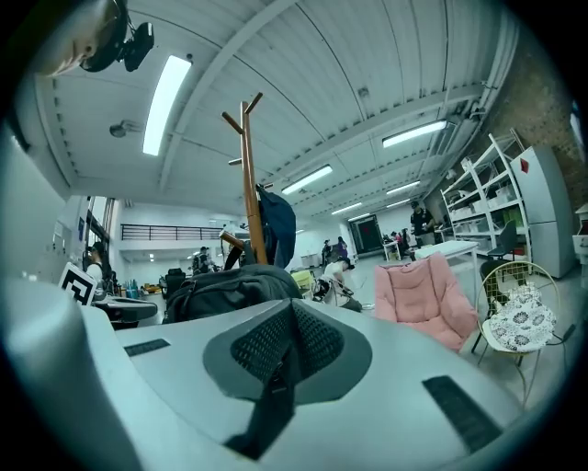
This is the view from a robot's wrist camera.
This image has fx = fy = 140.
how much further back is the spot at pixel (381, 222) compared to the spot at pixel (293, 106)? 3.38 m
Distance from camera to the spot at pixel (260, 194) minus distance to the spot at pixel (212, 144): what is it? -1.32 m
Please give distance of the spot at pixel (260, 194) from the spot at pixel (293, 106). 1.85 m
